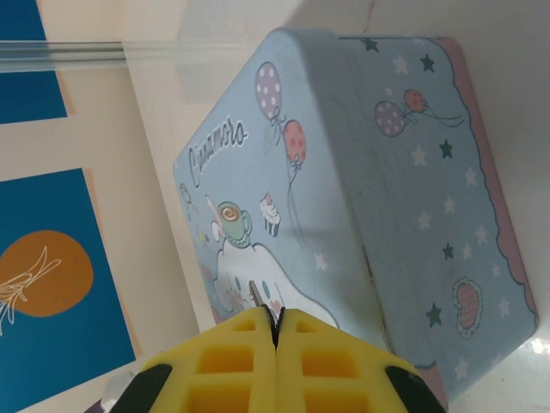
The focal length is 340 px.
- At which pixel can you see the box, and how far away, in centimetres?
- (378, 199), 9.3 centimetres
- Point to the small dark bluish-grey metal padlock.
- This photo doesn't show any small dark bluish-grey metal padlock.
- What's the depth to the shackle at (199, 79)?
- I can't find the shackle in this picture.
